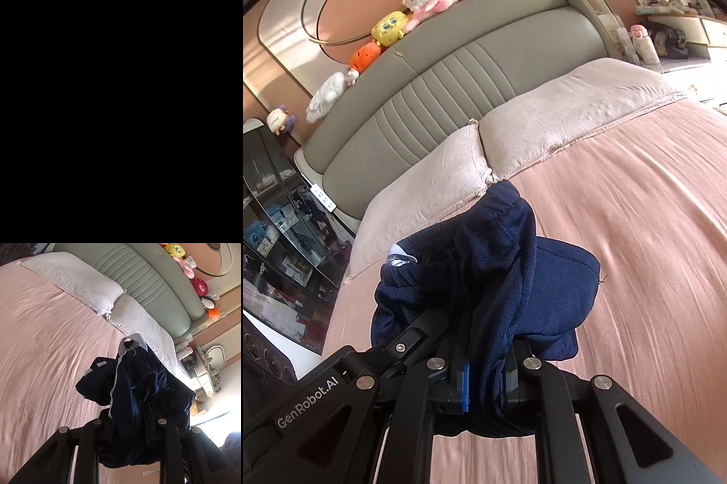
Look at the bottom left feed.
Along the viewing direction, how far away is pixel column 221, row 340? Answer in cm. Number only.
113.8
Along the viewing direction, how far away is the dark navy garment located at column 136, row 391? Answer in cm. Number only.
9.6
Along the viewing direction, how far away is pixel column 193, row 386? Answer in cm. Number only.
130.9
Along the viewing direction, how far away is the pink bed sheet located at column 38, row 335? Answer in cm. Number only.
25.3
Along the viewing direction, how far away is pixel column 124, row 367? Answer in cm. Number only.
9.1
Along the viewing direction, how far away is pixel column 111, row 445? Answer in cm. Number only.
6.4
